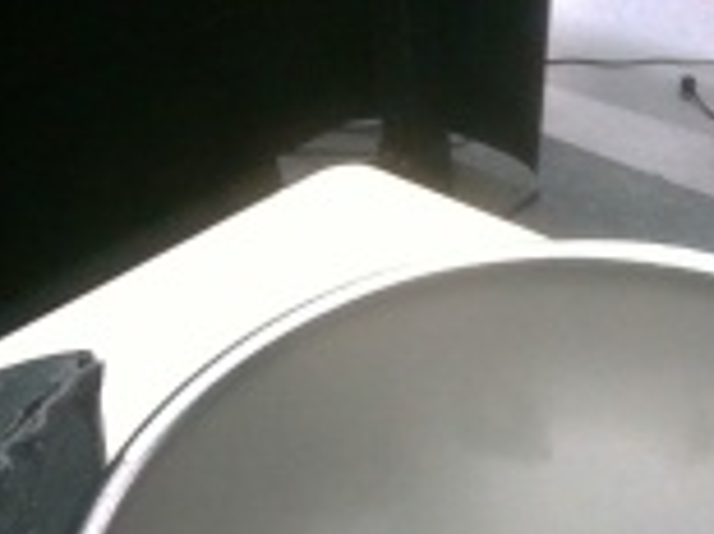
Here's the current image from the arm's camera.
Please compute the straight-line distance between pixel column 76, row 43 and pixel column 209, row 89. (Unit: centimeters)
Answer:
16.8 centimeters
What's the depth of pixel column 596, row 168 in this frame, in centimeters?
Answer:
188.1 centimeters
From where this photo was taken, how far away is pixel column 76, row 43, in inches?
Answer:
37.5 inches
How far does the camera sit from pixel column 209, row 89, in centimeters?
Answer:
108.5 centimeters
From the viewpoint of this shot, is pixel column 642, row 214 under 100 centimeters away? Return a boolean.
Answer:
False
